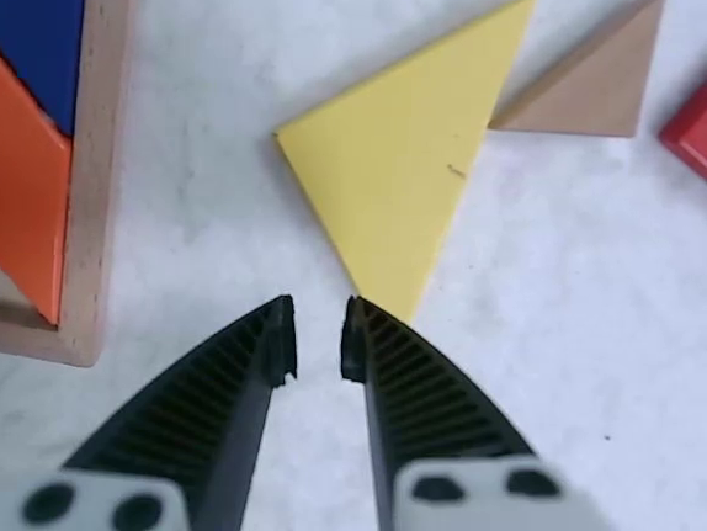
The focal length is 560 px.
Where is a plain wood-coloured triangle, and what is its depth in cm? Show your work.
Pixel: (589, 80)
Edges: (571, 49), (637, 127)
Span in pixels = sqrt((637 - 571)^2 + (127 - 49)^2) = 102 px
True span ≈ 2.3 cm
Distance = focal length * true span / span in pixels = 560 * 2.3 / 102 = 12.6 cm
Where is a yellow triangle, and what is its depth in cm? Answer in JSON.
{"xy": [413, 173], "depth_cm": 13.5}
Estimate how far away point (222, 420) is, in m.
0.090
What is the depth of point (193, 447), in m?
0.084
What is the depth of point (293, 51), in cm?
13.3
